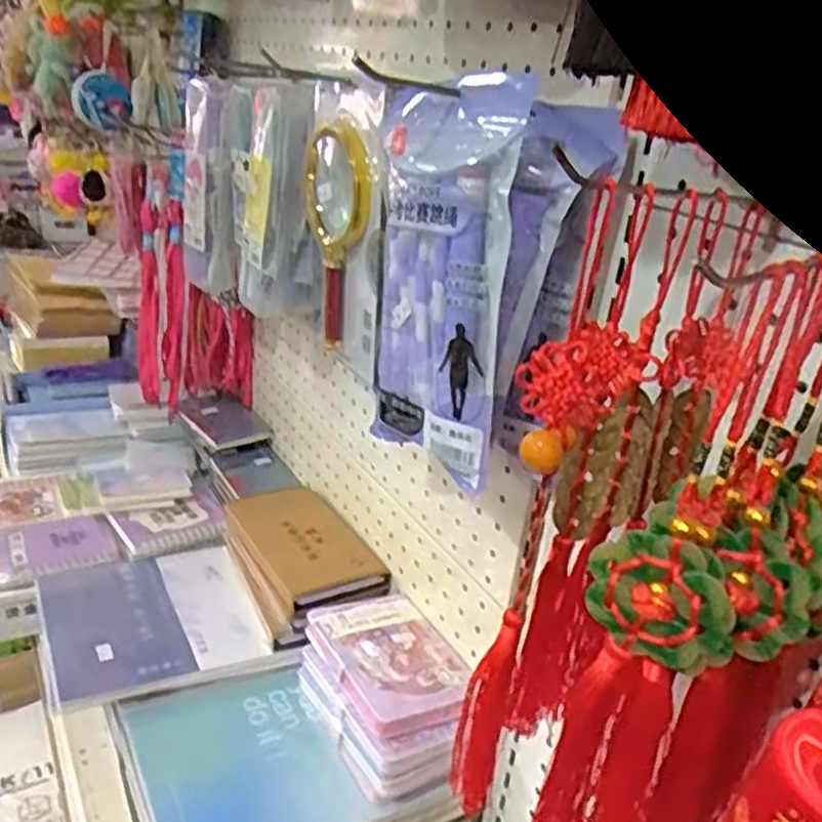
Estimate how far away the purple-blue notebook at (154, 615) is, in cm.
76.2
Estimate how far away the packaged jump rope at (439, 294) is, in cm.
48.9
